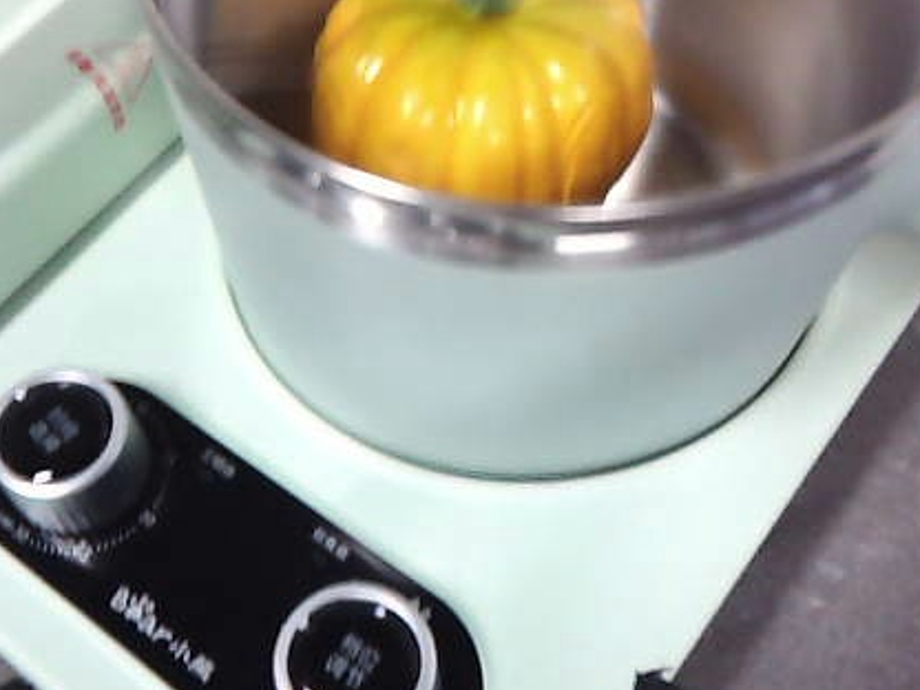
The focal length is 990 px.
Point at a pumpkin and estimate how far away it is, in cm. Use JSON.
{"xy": [481, 69], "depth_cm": 21.2}
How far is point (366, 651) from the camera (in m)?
0.197
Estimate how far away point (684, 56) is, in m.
0.258
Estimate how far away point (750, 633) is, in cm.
26.8
